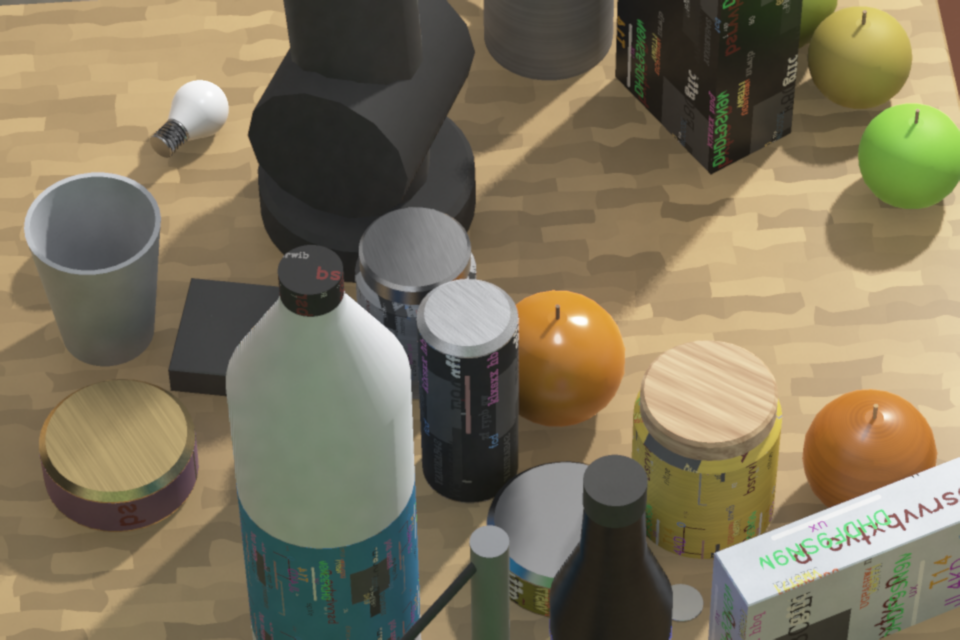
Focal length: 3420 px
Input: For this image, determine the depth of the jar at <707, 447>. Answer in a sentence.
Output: It's 5.8 ft away.
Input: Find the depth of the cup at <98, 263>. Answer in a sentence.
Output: It's 6.4 ft away.
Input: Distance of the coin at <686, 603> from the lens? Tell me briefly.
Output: Roughly 6.0 ft.
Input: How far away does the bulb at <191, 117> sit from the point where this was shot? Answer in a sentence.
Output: It's roughly 6.6 ft from the lens.
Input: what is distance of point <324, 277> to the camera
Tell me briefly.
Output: Estimated at 5.1 ft.
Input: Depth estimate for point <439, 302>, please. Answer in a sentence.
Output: The depth is 5.9 ft.
